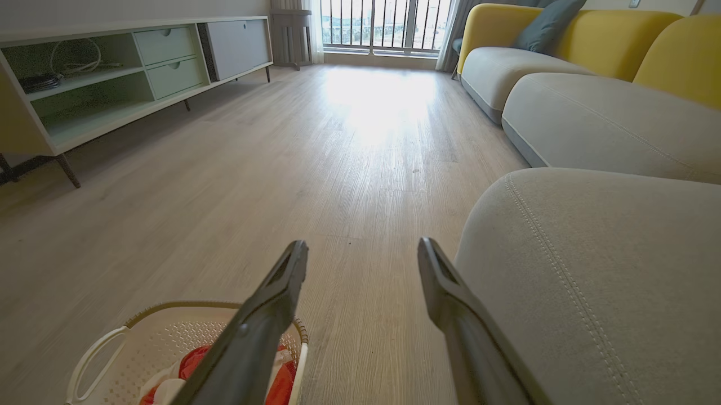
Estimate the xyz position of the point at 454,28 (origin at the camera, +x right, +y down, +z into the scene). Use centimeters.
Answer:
(106.6, -194.3, 307.5)

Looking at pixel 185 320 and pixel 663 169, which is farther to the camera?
pixel 663 169

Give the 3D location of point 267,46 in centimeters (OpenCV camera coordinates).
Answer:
(-78.1, -131.7, 234.3)

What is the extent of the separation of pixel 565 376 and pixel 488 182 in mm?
974

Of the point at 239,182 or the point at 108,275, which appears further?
the point at 239,182

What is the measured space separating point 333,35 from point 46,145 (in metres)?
3.232

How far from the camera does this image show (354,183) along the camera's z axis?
1.103 metres

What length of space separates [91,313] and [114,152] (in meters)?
1.036

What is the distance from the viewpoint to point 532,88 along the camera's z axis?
1.214 meters

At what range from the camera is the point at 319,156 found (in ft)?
4.274

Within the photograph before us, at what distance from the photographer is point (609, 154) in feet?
2.399

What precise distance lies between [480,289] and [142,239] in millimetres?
921

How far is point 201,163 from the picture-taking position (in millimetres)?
1225

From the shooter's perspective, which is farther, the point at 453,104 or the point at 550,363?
the point at 453,104

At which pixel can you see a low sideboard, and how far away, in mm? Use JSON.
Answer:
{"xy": [113, 73], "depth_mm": 1117}

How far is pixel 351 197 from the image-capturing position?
1019mm

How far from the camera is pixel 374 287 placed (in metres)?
0.689

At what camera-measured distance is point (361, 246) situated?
0.810 metres
